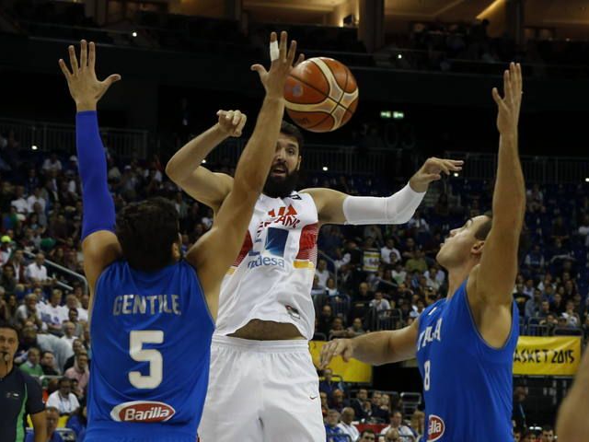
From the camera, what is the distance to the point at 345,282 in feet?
73.6

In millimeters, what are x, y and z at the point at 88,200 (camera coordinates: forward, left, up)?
(4376, 877, 88)

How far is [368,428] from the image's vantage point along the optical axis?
1662 cm

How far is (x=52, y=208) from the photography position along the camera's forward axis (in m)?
21.6

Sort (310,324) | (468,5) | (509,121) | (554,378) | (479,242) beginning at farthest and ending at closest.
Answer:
(468,5) > (554,378) > (310,324) > (479,242) > (509,121)

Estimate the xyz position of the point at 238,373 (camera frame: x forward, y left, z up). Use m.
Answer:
(5.95, 0.32, -0.88)

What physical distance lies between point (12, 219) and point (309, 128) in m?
14.1

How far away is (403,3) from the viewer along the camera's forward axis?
124 feet

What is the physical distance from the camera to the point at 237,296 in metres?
6.11

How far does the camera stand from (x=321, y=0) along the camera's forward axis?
37.8 metres

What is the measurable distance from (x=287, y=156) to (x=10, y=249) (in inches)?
497

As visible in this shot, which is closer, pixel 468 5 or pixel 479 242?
pixel 479 242

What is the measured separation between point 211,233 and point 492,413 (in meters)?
1.55

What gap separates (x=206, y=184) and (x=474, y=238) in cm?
173

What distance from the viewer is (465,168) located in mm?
30754

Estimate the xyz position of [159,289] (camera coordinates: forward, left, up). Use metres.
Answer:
(4.13, 0.54, -0.28)

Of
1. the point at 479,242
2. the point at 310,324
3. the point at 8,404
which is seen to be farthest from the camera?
the point at 8,404

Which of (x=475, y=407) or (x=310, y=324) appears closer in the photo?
(x=475, y=407)

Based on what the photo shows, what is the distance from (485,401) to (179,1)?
32667 millimetres

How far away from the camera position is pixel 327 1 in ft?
124

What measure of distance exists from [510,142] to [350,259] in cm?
1941

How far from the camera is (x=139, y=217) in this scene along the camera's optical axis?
161 inches
